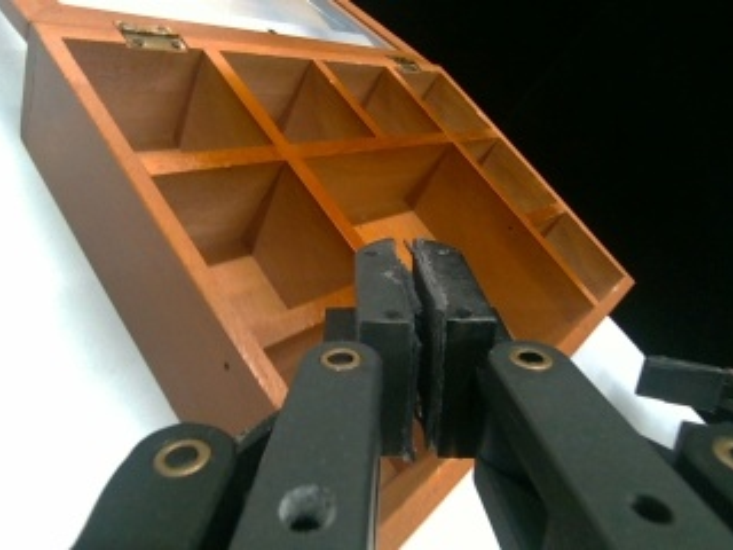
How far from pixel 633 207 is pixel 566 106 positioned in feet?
0.730

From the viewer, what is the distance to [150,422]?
6.16 inches

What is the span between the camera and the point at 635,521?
47mm

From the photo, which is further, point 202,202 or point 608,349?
point 608,349

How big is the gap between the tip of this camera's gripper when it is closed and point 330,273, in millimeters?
80

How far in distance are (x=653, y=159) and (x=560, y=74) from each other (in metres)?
0.229

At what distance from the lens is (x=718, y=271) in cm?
85.4

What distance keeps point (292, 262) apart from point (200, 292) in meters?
0.069

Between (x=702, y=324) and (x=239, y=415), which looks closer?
(x=239, y=415)

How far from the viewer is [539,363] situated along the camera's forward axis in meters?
0.073

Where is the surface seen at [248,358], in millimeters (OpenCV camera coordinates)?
(-31, 22, 129)

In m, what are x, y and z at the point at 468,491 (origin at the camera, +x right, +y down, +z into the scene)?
(0.042, 0.090, 0.208)

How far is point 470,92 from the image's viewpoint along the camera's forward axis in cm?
105.0

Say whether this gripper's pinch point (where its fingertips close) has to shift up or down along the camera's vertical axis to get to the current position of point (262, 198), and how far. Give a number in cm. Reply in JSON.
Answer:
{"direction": "up", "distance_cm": 3.3}

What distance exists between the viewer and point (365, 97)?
12.00 inches

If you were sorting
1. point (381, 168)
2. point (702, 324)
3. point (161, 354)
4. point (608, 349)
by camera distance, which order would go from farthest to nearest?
1. point (702, 324)
2. point (608, 349)
3. point (381, 168)
4. point (161, 354)

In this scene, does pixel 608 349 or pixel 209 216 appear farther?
pixel 608 349

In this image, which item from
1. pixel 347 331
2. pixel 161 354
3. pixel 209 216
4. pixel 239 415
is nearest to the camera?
pixel 347 331

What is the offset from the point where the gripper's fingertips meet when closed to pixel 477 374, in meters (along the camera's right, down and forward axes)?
(0.011, 0.014, -0.032)

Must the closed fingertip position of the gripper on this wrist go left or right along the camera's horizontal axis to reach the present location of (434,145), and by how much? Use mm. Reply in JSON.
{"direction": "right", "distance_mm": 30}

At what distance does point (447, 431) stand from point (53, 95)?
166 mm

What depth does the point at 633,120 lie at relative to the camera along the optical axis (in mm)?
877

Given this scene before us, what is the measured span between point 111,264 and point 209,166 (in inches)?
1.87

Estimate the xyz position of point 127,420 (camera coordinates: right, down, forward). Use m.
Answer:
(-0.075, 0.045, 0.153)

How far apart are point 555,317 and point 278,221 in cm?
16.2

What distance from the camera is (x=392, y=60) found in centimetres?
31.2

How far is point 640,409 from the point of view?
12.64 inches
